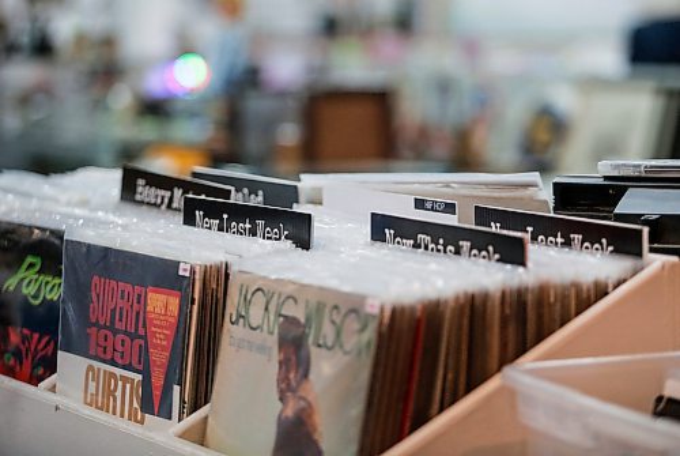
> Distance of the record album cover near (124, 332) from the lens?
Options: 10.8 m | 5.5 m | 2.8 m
2.8 m
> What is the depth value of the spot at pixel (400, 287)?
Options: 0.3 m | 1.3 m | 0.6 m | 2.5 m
2.5 m
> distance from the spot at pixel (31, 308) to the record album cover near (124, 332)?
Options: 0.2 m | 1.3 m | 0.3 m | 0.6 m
0.3 m
